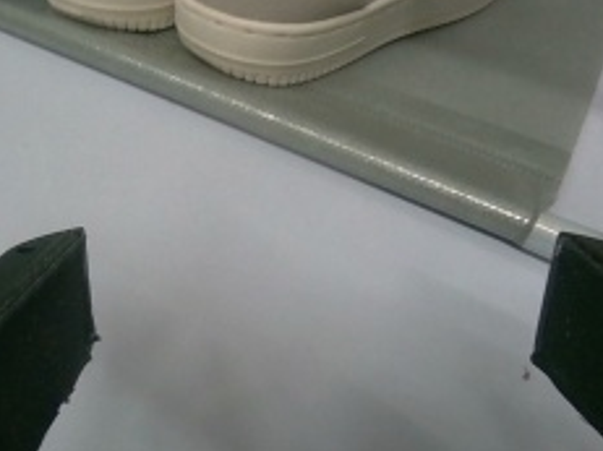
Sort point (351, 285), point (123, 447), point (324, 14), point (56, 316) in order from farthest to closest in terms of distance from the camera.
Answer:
point (324, 14) > point (351, 285) > point (123, 447) > point (56, 316)

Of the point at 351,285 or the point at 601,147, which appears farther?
the point at 601,147

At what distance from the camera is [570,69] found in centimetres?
21.3

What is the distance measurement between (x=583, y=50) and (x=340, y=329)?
0.521ft

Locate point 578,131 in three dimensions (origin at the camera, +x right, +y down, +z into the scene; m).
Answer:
(0.088, -0.030, 0.189)

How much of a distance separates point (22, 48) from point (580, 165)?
19.1 cm

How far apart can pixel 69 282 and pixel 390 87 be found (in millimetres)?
140

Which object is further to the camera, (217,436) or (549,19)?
(549,19)

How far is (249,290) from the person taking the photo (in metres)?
0.14

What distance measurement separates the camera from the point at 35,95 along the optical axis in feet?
0.59

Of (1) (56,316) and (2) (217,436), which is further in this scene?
(2) (217,436)

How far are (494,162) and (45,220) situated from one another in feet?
0.43

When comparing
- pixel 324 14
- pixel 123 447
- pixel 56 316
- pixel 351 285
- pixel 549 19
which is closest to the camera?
pixel 56 316

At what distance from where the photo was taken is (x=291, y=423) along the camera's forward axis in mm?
118

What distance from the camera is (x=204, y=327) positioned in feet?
0.43

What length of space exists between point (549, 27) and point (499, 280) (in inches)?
5.23

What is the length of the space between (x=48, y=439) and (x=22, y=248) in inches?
1.92

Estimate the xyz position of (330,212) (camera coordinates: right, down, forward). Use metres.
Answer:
(0.008, -0.004, 0.158)

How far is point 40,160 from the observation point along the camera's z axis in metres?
0.16

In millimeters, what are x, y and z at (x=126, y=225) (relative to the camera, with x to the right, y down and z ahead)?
(-47, 0, 148)

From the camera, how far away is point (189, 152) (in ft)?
0.55

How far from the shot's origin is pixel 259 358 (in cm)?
12.7

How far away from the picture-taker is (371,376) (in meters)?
0.13
